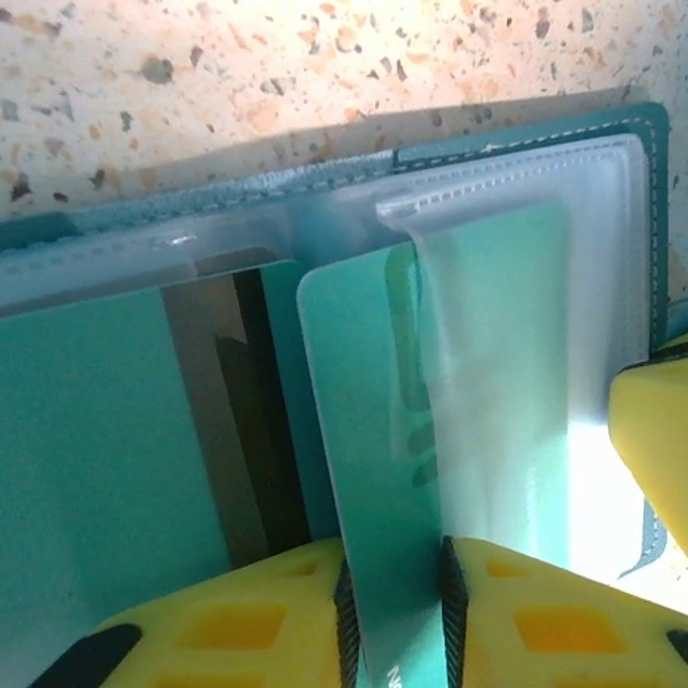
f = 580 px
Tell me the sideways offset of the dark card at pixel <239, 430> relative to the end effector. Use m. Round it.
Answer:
left: 0.02 m
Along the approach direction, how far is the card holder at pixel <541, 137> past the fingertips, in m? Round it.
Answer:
0.04 m
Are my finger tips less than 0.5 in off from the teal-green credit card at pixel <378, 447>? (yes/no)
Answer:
no
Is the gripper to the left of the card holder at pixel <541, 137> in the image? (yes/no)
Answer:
yes
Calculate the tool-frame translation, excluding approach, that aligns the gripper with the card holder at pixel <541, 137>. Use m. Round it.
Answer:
right: 0.02 m and up: 0.06 m
